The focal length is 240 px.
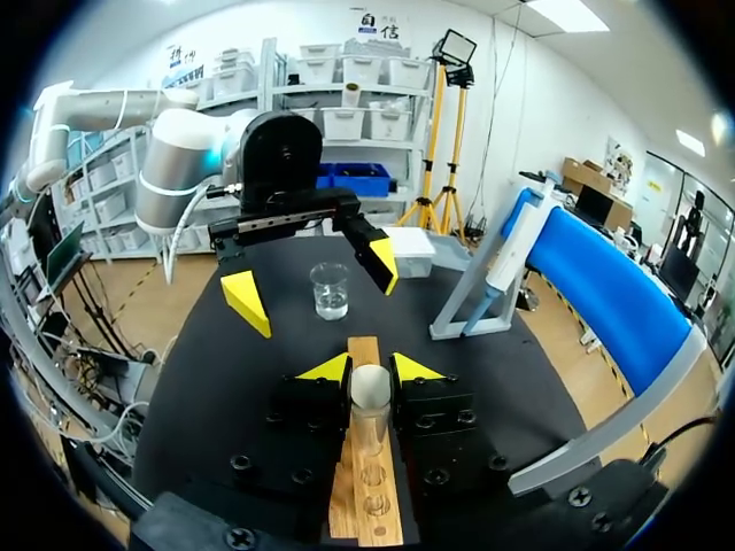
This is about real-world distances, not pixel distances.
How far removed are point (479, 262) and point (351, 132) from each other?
148.9 centimetres

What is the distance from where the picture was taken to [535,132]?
6.535 ft

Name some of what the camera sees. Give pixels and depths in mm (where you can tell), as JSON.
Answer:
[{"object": "glass beaker", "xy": [329, 290]}, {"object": "rack", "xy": [368, 495]}, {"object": "white box", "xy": [408, 248], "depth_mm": 518}]

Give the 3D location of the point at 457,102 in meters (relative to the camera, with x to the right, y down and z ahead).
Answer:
(0.804, -1.570, 1.794)

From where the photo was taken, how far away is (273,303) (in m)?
0.447

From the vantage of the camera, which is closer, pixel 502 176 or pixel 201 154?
pixel 201 154

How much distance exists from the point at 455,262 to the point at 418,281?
0.102m

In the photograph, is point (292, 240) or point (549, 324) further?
point (549, 324)

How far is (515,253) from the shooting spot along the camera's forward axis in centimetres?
22.4

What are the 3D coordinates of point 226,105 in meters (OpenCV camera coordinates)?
(-1.286, -1.446, 1.480)

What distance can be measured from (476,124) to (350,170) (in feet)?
4.427

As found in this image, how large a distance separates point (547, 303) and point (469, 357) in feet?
6.052

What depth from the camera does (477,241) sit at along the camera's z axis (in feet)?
8.032

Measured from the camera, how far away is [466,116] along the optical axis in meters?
1.897

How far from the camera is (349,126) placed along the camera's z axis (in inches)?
55.74

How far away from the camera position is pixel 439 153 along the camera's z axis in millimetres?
2074

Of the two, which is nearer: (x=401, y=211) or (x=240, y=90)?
(x=240, y=90)

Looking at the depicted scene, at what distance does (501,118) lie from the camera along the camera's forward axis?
75.58 inches
